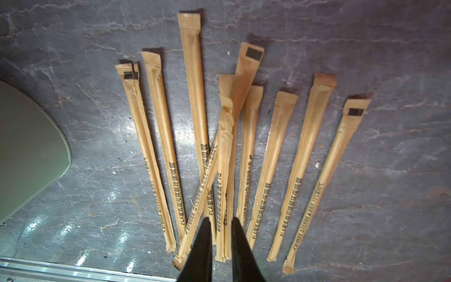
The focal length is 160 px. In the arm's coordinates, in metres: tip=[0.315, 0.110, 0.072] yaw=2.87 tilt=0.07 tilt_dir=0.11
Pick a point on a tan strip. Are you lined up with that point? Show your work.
Tan strip: at (127, 71)
Spot straight below the gripper: (227, 170)
Offset right in the image: about -0.074 m
Offset up in the image: about 0.076 m
Image right, in the arm's axes = (cos(yaw), sin(yaw)) = (cos(2.87), sin(2.87)) = (-0.963, 0.268)
Image up, in the arm's axes = (-sin(yaw), cos(yaw)) = (-0.268, -0.963)
Move = offset right * image right + offset up * image up = -0.074 * (-0.963, 0.268) + 0.076 * (-0.268, -0.963) = (0.051, -0.093) m
New position = tip + move = (0.315, 0.110) + (0.051, -0.093) = (0.366, 0.017) m
Length of the move = sqrt(0.051^2 + (-0.093)^2) = 0.106 m
Lined up (within 0.02 m)? 0.106 >= 0.02, so no
